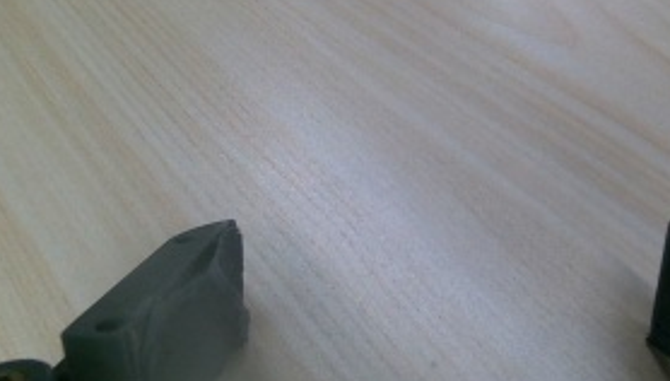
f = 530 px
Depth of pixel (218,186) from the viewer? Maybe 4.9 in.
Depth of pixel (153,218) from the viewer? Maybe 4.8 in.
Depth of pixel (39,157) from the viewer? Maybe 5.3 in.
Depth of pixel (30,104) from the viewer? Maybe 5.7 in.
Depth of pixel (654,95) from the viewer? Maybe 4.9 in.
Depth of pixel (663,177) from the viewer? Maybe 4.4 in.
